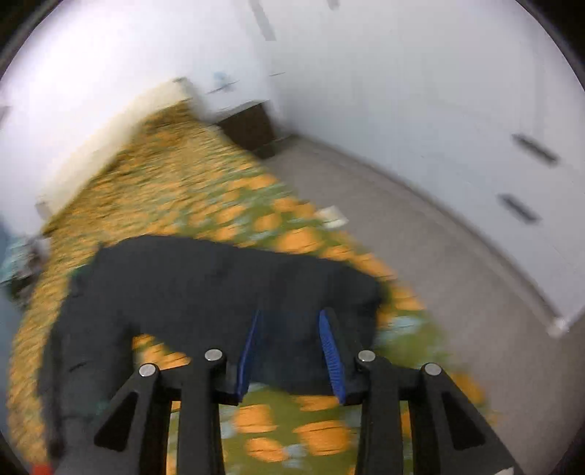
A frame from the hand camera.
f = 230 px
Q: Locate the jacket with one point. Write 'absent' for anything that's not in the picture.
A: [205, 288]
Q: Where in the image can you see the bedspread? Write 'absent' for anything that's not in the picture.
A: [205, 190]
Q: what is distance of the surface at [189, 143] to the camera
Measure in meters. Leave out the unit.
A: 1.023
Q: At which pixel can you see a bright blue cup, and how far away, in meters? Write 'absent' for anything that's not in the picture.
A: absent
